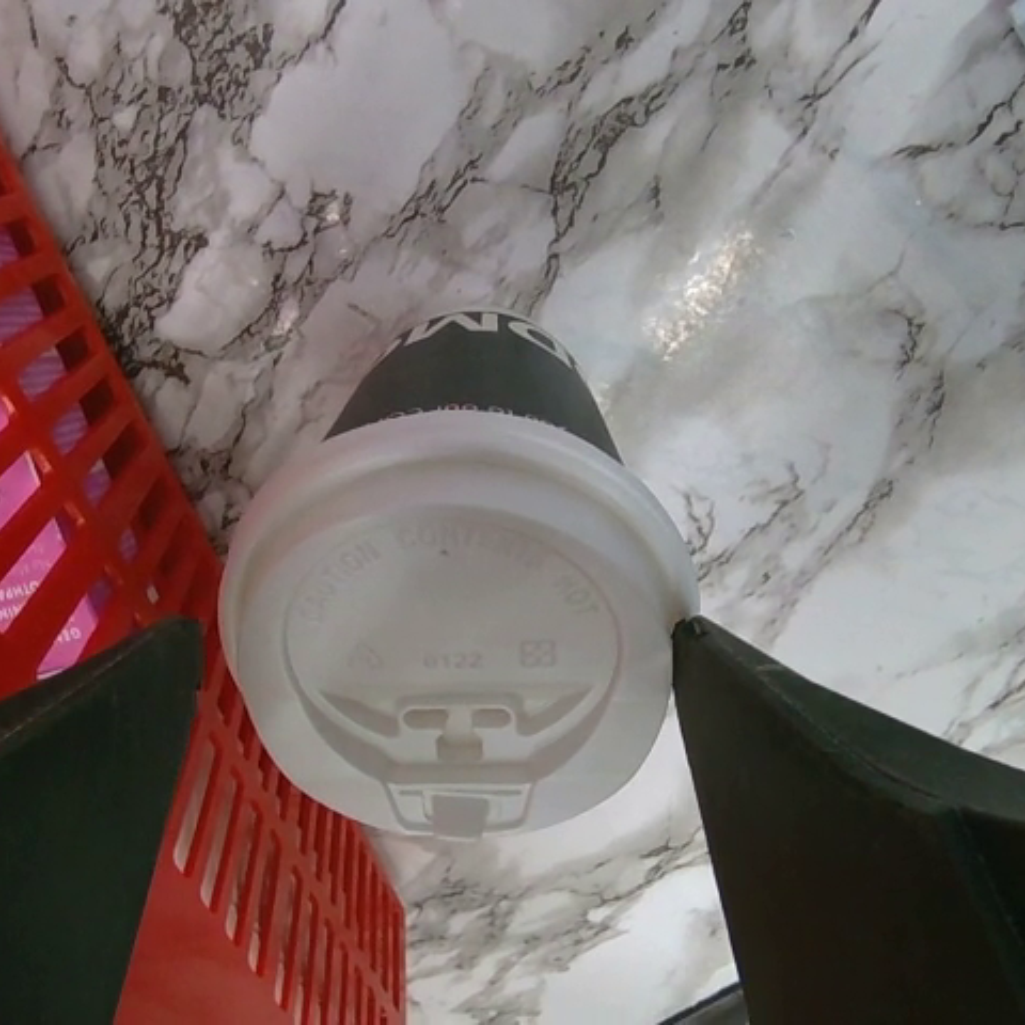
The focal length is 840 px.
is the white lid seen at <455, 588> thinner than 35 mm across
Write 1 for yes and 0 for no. 0
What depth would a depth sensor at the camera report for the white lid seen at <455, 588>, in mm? 136 mm
